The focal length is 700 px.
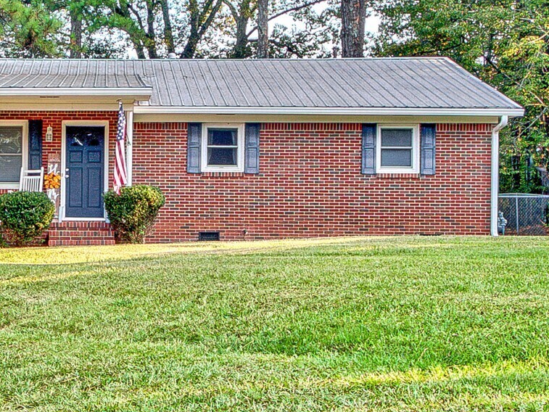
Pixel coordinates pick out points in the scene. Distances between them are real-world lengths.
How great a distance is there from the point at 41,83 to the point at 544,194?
12420mm

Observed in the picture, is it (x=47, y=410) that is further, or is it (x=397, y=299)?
(x=397, y=299)

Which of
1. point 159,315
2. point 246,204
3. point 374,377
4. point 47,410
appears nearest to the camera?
point 47,410

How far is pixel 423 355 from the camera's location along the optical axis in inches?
144

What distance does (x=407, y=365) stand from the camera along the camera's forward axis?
3.49m

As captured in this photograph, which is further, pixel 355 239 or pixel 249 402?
pixel 355 239

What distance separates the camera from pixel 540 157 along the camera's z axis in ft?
61.3

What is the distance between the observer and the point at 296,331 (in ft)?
13.6

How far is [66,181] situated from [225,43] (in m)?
12.9

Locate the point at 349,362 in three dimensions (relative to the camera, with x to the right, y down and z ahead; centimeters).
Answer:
(34, 77, 357)

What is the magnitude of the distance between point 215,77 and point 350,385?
41.7ft

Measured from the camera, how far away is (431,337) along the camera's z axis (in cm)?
394

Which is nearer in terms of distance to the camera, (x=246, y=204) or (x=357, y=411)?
(x=357, y=411)

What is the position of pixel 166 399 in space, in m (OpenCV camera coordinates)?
(-0.46, 0.82, 2.91)

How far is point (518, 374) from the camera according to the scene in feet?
10.7

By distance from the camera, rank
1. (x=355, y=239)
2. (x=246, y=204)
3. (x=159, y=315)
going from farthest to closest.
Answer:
(x=246, y=204)
(x=355, y=239)
(x=159, y=315)

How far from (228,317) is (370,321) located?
2.85 ft

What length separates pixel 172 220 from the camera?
517 inches

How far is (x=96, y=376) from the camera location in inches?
129

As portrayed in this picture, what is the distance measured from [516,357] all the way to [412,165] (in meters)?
10.8

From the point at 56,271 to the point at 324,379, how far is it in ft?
12.9

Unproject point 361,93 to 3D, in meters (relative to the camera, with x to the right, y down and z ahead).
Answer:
(1.58, -2.21, 14.47)

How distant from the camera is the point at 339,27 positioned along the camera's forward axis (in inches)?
961
